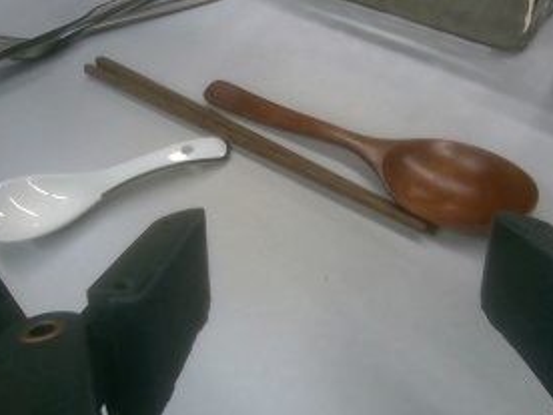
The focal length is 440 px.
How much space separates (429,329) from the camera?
0.17 meters

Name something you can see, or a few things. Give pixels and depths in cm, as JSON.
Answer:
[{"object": "white ceramic spoon", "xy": [73, 193], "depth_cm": 24.0}, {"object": "wooden spoon", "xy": [443, 171], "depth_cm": 17.9}]

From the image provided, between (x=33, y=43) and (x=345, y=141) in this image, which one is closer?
(x=345, y=141)

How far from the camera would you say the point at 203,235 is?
94mm

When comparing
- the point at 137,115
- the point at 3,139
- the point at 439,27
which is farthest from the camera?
the point at 3,139

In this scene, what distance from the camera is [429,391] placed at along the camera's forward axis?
155 mm

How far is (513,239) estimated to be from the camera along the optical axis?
0.281 feet

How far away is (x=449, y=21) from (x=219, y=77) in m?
0.14

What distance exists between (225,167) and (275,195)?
1.38 inches

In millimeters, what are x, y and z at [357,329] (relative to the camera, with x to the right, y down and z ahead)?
(33, 49, 173)

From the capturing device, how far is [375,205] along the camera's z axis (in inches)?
7.51

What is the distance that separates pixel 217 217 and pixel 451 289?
0.11m

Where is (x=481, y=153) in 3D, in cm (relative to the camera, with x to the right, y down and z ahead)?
(8.7, -2.3, 17.8)

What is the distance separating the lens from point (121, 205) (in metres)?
0.24

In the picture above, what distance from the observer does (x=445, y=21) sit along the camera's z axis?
0.741ft

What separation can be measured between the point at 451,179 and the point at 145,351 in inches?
5.77

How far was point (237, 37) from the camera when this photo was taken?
11.16 inches

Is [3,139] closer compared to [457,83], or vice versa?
[457,83]
